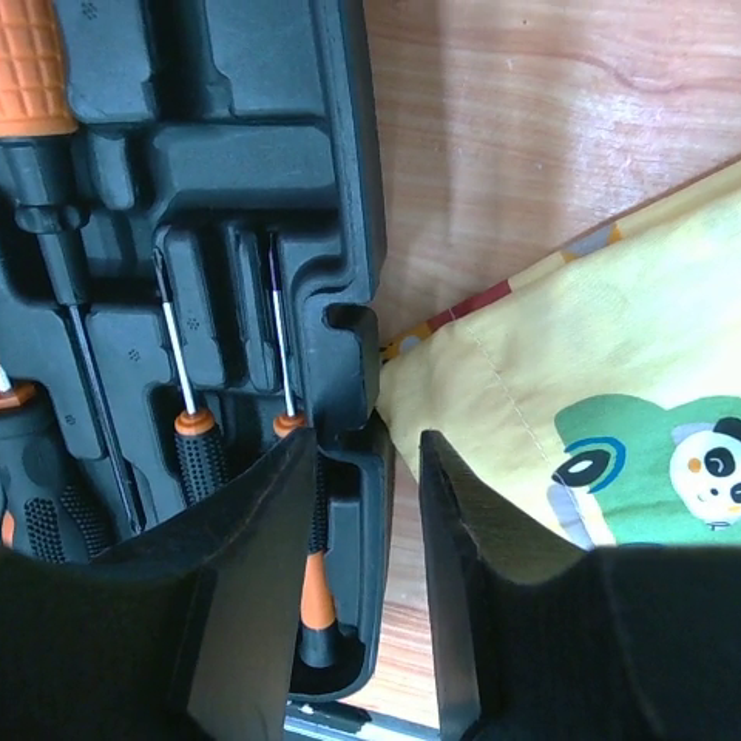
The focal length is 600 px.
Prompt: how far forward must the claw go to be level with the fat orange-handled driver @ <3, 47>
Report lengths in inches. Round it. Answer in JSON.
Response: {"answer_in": 2}

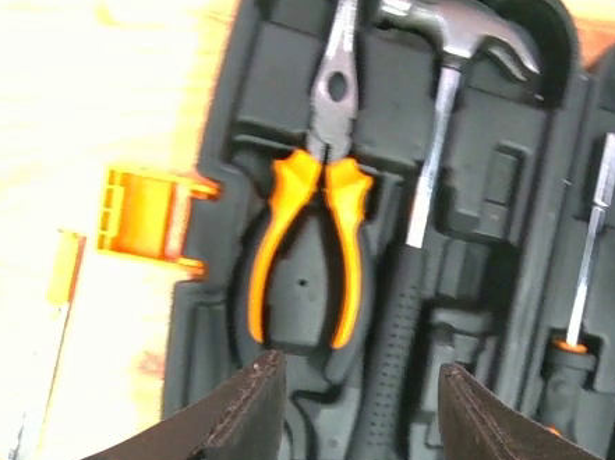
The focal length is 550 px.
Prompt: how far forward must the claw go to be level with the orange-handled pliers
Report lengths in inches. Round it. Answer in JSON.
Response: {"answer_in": 4}

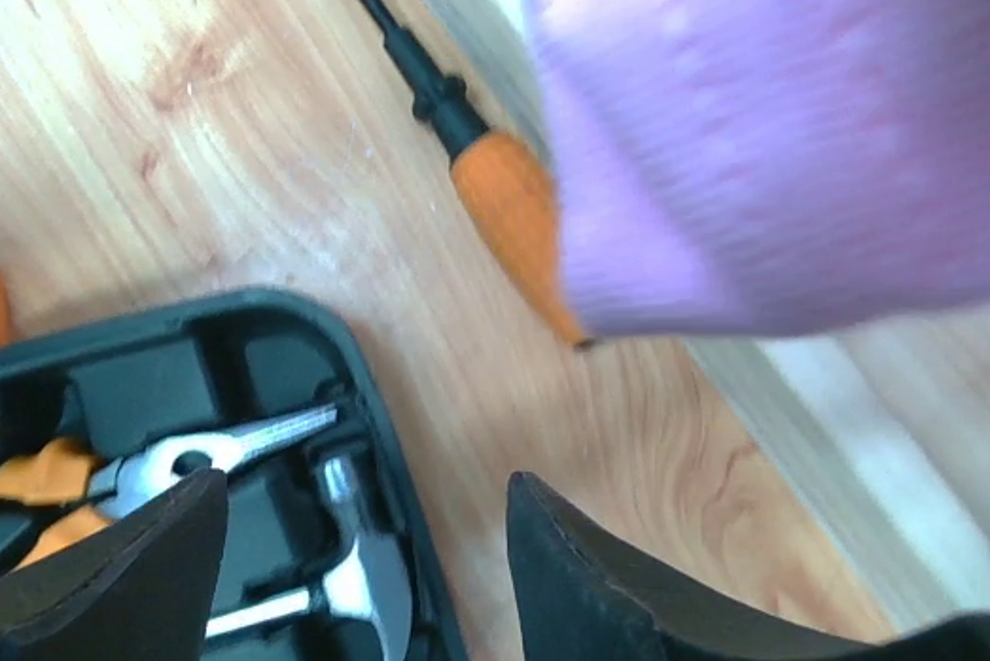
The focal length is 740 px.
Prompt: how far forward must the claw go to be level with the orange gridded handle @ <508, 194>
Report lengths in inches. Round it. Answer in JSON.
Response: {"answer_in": 3}

